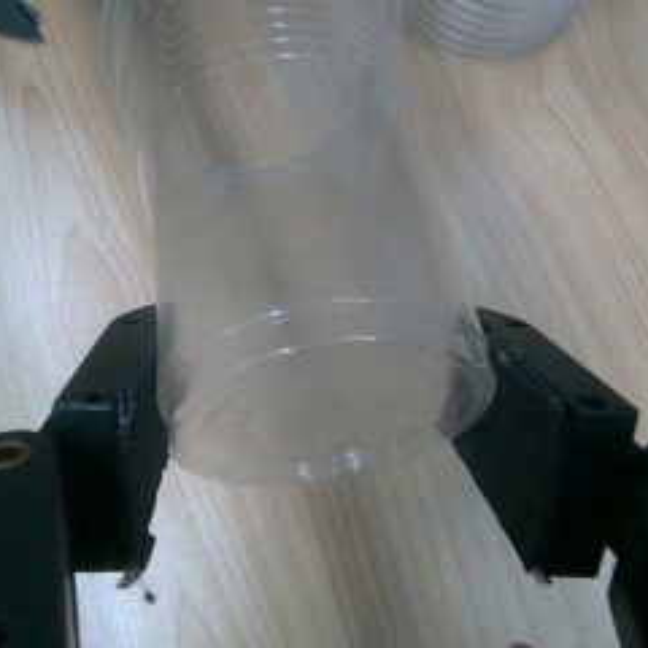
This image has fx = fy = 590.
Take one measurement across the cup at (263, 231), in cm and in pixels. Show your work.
Actual size ≈ 4.3 cm
Endpoints: (157, 249), (437, 204)
Apparent size = √((437 - 157)² + (249 - 204)²) = 284 px
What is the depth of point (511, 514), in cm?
8.2
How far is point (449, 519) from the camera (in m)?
0.187
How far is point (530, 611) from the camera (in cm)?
18.1
